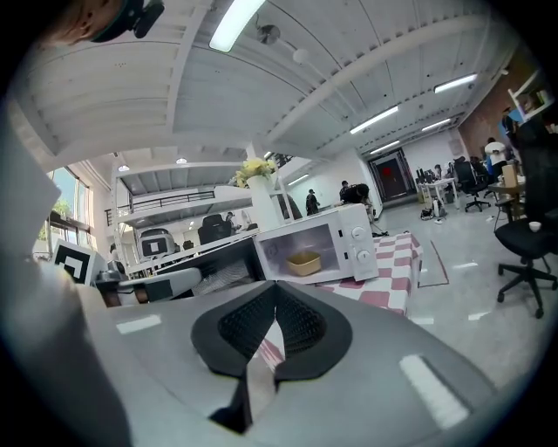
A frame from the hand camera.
what depth is the spot at pixel (x=381, y=155) at
Answer in meters. about 4.51 m
How far off is the spot at pixel (x=278, y=106) from whoever took this picture? Answer in meters. about 1.90 m
What depth would a depth sensor at the camera report for the spot at pixel (x=210, y=116)? Answer in meters. about 1.65 m
Please report the distance between the lens and the spot at pixel (x=239, y=111). Answer in meters. about 1.77 m
Need to know the nearer one: the spot at pixel (x=188, y=160) or the spot at pixel (x=288, y=103). the spot at pixel (x=288, y=103)
Is the spot at pixel (x=209, y=160) less than 2 m from the camera? no
